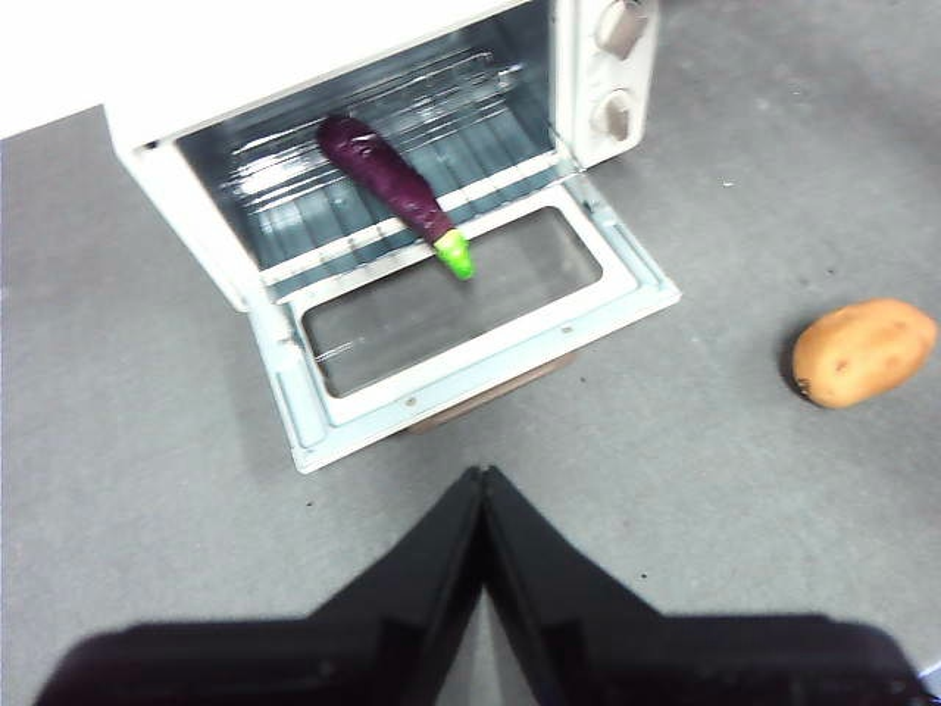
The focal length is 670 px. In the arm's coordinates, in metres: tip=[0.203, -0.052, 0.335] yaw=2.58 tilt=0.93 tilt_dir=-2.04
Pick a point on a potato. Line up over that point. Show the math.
Potato: at (863, 350)
Where the gripper would land: (551, 697)
Gap right in the image ≈ 0.213 m
Gap up in the image ≈ 0.191 m
Image right, in the arm's axes = (cos(yaw), sin(yaw)) = (cos(2.58), sin(2.58)) = (-0.846, 0.533)
Image up, in the arm's axes = (-sin(yaw), cos(yaw)) = (-0.533, -0.846)
Move = gap right · image right + gap up · image up = 0.213 · (-0.846, 0.533) + 0.191 · (-0.533, -0.846) = (-0.282, -0.048) m
Target = tip + move = (0.203, -0.052) + (-0.282, -0.048) = (-0.079, -0.100) m
Length of the move = √((-0.282)² + (-0.048)²) = 0.286 m
Already lined up (within 0.02 m)? 0.286 ≥ 0.02, so no
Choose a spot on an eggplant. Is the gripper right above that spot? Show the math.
Eggplant: at (390, 186)
Where the gripper would land: (551, 697)
Gap right in the image ≈ -0.089 m
Gap up in the image ≈ 0.304 m
Image right, in the arm's axes = (cos(yaw), sin(yaw)) = (cos(2.58), sin(2.58)) = (-0.846, 0.533)
Image up, in the arm's axes = (-sin(yaw), cos(yaw)) = (-0.533, -0.846)
Move = gap right · image right + gap up · image up = -0.089 · (-0.846, 0.533) + 0.304 · (-0.533, -0.846) = (-0.087, -0.305) m
Target = tip + move = (0.203, -0.052) + (-0.087, -0.305) = (0.116, -0.357) m
Length of the move = √((-0.087)² + (-0.305)²) = 0.317 m
Lined up (within 0.02 m)? 0.317 ≥ 0.02, so no
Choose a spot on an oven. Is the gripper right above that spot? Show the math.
Oven: at (616, 59)
Where the gripper would land: (551, 697)
Gap right in the image ≈ 0.075 m
Gap up in the image ≈ 0.392 m
Image right, in the arm's axes = (cos(yaw), sin(yaw)) = (cos(2.58), sin(2.58)) = (-0.846, 0.533)
Image up, in the arm's axes = (-sin(yaw), cos(yaw)) = (-0.533, -0.846)
Move = gap right · image right + gap up · image up = 0.075 · (-0.846, 0.533) + 0.392 · (-0.533, -0.846) = (-0.272, -0.292) m
Target = tip + move = (0.203, -0.052) + (-0.272, -0.292) = (-0.069, -0.344) m
Length of the move = √((-0.272)² + (-0.292)²) = 0.399 m
Lined up (within 0.02 m)? 0.399 ≥ 0.02, so no
